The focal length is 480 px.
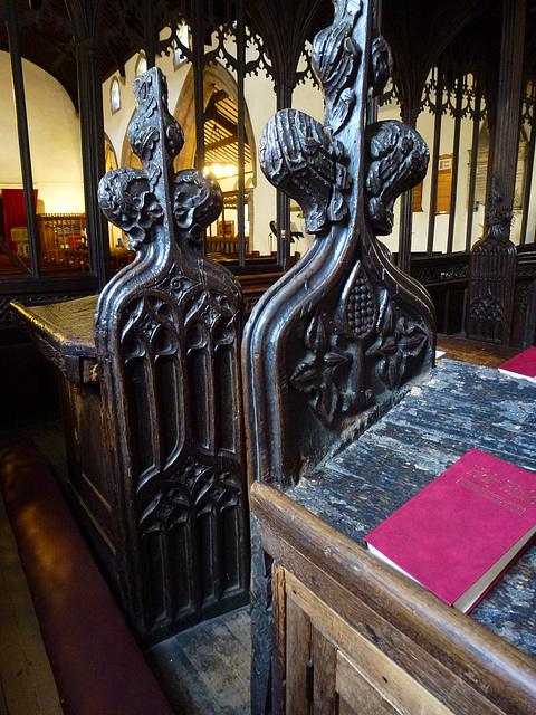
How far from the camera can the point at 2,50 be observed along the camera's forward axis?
481 inches

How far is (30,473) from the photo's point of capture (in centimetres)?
279

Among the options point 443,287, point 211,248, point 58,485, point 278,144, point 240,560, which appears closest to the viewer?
point 278,144

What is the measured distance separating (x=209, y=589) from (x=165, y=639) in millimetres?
236

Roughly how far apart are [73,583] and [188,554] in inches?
17.9

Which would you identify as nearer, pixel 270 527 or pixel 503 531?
pixel 503 531

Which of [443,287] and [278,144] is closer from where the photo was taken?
[278,144]

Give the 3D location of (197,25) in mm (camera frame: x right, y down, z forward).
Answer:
(-603, -2827, 4117)

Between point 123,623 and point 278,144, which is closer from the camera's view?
point 278,144

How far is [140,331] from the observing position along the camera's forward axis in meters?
1.57

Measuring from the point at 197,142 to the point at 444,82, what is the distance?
12.4 ft

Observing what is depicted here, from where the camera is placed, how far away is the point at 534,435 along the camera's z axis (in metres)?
0.91

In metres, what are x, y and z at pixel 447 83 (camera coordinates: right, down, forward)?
(2.25, -3.45, 6.09)

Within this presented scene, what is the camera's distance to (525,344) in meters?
4.51

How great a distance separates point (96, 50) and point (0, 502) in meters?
3.29

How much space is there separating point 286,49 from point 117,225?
4.22m

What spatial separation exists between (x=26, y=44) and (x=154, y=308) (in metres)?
14.8

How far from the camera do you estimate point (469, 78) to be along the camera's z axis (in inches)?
318

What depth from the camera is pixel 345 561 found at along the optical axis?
70cm

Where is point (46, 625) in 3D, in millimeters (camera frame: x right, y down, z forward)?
(-771, 931, 1684)

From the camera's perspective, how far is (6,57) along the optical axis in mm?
12469

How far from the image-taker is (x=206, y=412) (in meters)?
1.82

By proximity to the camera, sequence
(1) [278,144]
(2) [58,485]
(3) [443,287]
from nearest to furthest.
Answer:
1. (1) [278,144]
2. (2) [58,485]
3. (3) [443,287]
